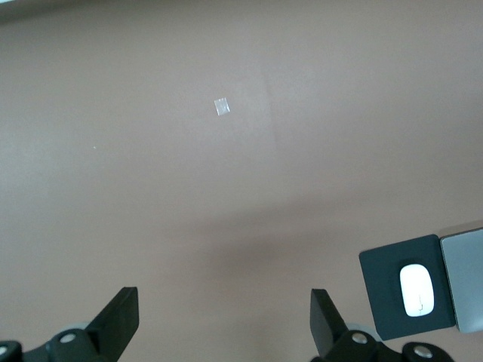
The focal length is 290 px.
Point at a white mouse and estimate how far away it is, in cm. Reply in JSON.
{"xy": [416, 286], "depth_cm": 59.0}
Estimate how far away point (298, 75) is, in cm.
56.3
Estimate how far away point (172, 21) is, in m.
0.56
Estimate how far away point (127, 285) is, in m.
0.64
